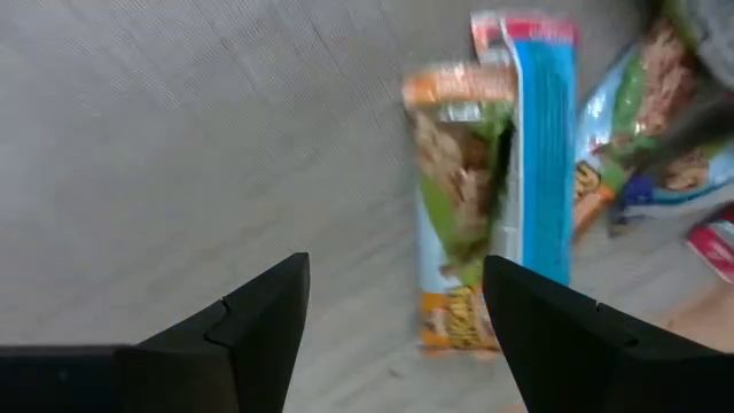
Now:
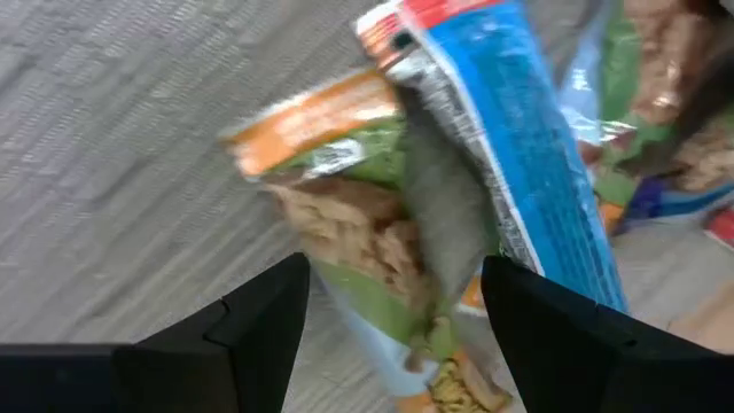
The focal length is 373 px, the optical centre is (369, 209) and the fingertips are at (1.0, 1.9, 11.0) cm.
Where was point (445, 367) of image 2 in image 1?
[464, 289]
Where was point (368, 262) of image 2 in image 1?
[450, 186]
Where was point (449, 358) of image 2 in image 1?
[469, 286]
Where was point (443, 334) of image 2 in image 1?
[472, 268]
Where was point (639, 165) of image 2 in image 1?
[630, 162]
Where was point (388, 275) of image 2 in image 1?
[457, 200]
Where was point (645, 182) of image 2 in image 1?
[635, 176]
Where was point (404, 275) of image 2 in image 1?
[468, 206]
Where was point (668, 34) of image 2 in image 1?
[666, 79]
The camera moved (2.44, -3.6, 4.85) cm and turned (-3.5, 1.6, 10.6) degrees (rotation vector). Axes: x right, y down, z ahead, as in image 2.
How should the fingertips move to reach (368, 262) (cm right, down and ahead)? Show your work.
Same point in image 1: (450, 186)
Lens distortion: small
Without the rotation = (450, 186) rotated by (3.5, -1.6, -10.6) degrees = (432, 150)
Parallax in y = 150 - 262 = -112 px
Pixels from centre = 150 - 209 = -59 px
Depth = (focal length · move down - pixels from centre · move ahead) / parallax = (373 · (-3.6) - (-59) · 4.85) / (-112) = (-1342.8 - (-286.15)) / (-112) = -1056.65 / (-112) = 9.4 cm
Right of the camera = (x - centre x) · depth / focal length = (368 - 369) · 9.4 / 373 = 0.0 cm
Down from the camera = (y - centre y) · depth / focal length = (262 - 209) · 9.4 / 373 = 1.3 cm
Offset = (right, down, depth) - fingertips = (0.0, 1.3, 9.4) - (1.0, 1.9, 11.0) = (-1.0, -0.6, -1.6) cm
Between the fingers? maybe
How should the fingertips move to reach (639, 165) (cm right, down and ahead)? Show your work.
Same point in image 1: (630, 162)
Lens distortion: small
Without the rotation = (630, 162) rotated by (3.5, -1.6, -10.6) degrees = (603, 94)
Parallax in y = 94 - 165 = -71 px
Pixels from centre = 94 - 209 = -115 px
Depth = (focal length · move down - pixels from centre · move ahead) / parallax = (373 · (-3.6) - (-115) · 4.85) / (-71) = (-1342.8 - (-557.75)) / (-71) = -785.05 / (-71) = 11.1 cm
Right of the camera = (x - centre x) · depth / focal length = (639 - 369) · 11.1 / 373 = 8.0 cm
Down from the camera = (y - centre y) · depth / focal length = (165 - 209) · 11.1 / 373 = -1.3 cm
Offset = (right, down, depth) - fingertips = (8.0, -1.3, 11.1) - (1.0, 1.9, 11.0) = (7.0, -3.2, 0.1) cm
Between the fingers? no
